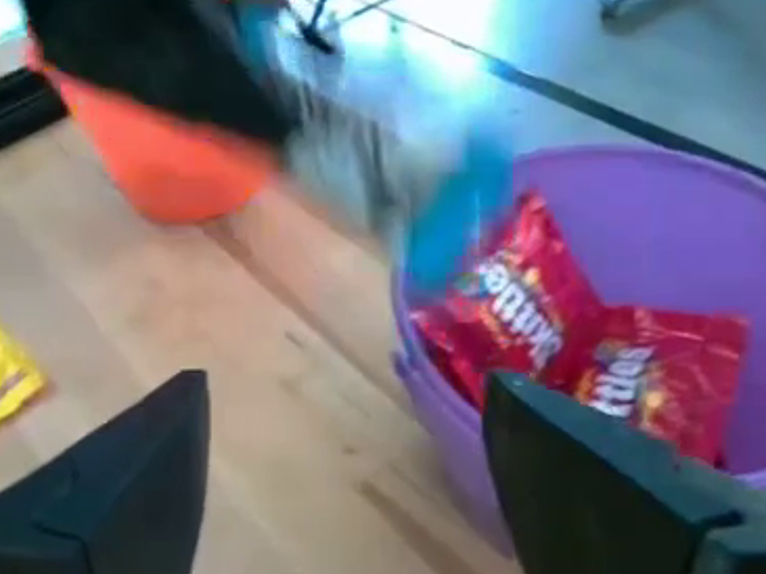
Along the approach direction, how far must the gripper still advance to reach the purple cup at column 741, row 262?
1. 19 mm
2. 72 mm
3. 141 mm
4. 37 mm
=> 3
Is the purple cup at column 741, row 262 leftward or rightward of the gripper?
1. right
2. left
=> 1
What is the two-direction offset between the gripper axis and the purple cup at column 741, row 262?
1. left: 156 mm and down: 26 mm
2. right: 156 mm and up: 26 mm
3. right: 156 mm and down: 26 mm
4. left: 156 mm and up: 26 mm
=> 3
